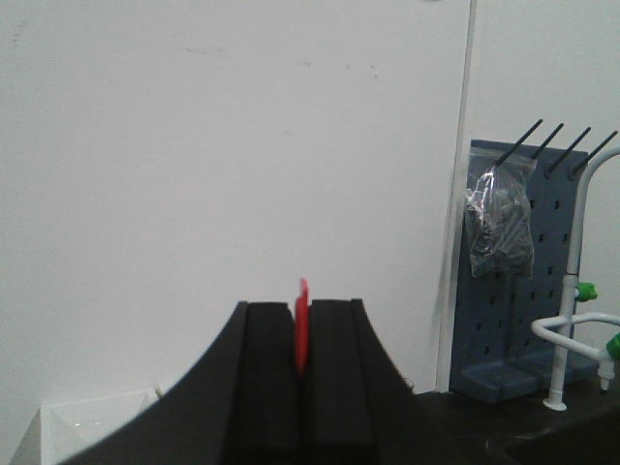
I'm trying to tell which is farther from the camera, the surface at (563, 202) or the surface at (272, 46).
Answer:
surface at (563, 202)
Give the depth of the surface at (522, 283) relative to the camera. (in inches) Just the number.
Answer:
45.4
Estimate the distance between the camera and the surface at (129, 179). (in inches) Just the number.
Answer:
28.4
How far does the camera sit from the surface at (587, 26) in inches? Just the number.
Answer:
46.9
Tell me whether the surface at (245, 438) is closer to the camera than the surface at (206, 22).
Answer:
yes
